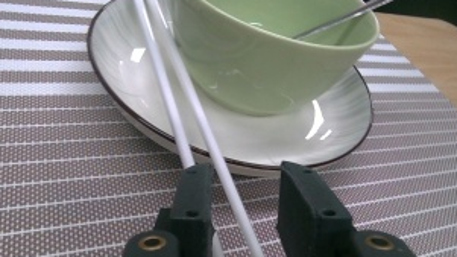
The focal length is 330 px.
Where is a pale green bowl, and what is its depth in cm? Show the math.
Location: (263, 72)
Opposite edges: (182, 52), (363, 52)
Size in pixels = 363 − 182 = 181 px
True size ≈ 9.2 cm
Distance = focal length × true size ÷ size in pixels = 330 × 9.2 ÷ 181 = 16.8 cm
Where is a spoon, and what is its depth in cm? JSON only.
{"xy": [365, 8], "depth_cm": 19.4}
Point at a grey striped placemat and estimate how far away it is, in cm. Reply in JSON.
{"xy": [32, 181], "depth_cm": 15.6}
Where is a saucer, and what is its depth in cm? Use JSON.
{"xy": [310, 137], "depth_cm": 21.1}
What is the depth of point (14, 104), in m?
0.18
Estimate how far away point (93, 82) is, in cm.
20.8
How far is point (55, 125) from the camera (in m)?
0.18
